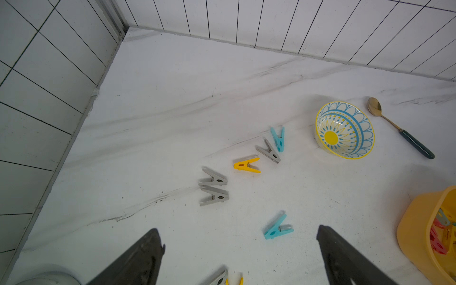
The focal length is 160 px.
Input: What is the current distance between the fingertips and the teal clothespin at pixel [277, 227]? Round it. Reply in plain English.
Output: 24 centimetres from the fingertips.
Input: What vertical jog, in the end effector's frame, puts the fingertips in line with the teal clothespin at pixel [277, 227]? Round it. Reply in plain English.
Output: Shift 18 centimetres down.
